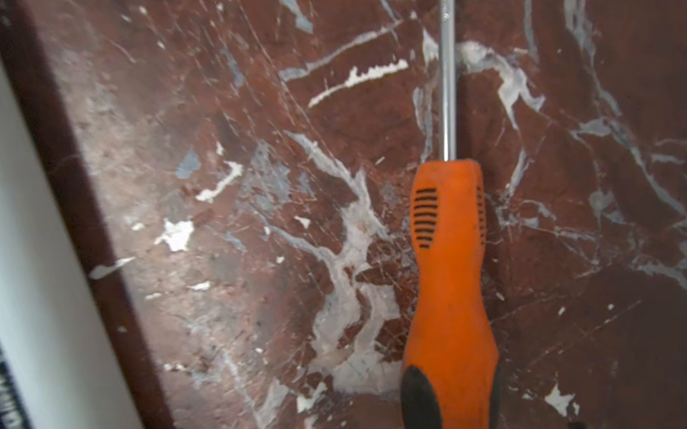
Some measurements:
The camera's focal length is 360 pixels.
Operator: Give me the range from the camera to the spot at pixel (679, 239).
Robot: 4.4 inches
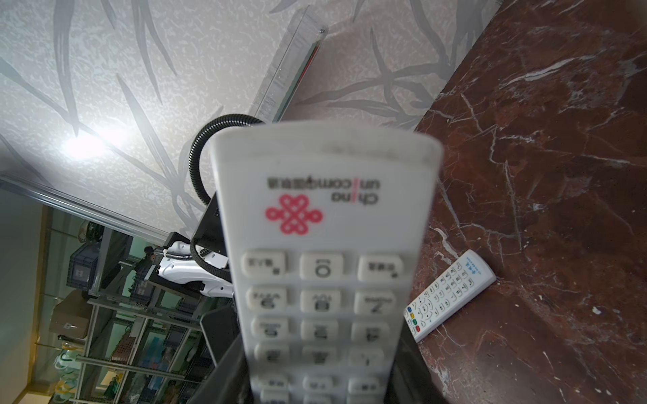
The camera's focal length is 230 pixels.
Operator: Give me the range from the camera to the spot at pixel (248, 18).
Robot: 21.0 inches
